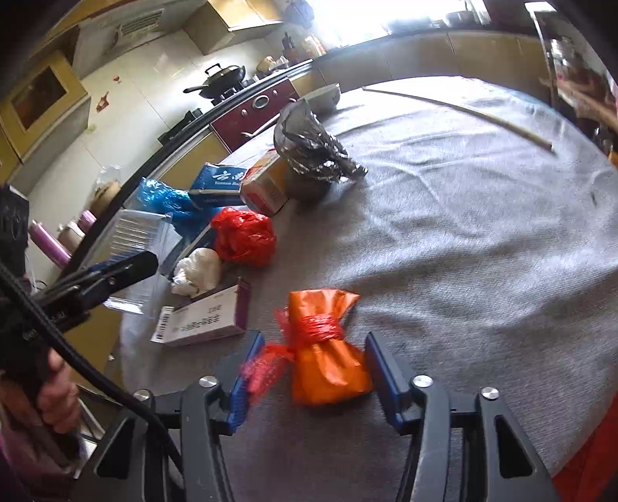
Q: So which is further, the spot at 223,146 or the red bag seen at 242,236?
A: The spot at 223,146.
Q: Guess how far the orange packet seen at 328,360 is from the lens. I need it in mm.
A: 102 millimeters.
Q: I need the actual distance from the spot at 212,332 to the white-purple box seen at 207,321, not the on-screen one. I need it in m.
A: 0.011 meters.
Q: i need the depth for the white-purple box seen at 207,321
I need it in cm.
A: 17.8 centimeters.
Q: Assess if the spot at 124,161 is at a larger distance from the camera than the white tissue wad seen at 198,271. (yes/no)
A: Yes.
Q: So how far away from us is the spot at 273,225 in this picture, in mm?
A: 253 millimeters.
